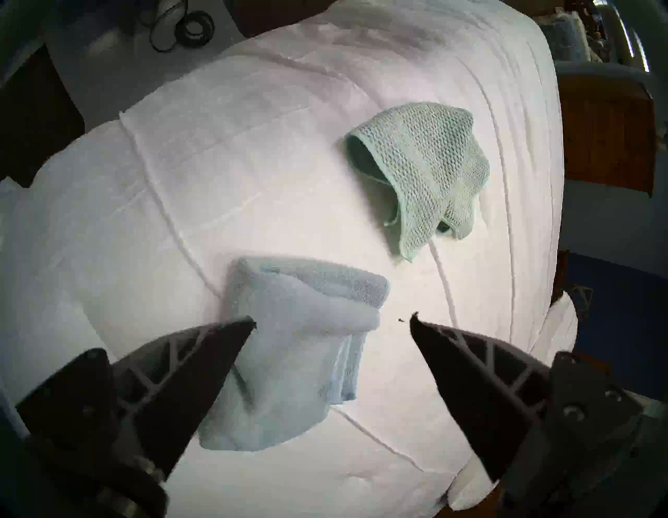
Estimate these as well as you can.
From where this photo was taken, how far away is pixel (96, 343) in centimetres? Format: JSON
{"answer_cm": 14.8}

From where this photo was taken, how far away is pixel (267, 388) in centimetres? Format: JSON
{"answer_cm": 17.5}

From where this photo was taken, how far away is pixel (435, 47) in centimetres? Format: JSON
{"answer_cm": 31.5}

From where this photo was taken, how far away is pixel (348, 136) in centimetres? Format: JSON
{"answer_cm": 22.4}

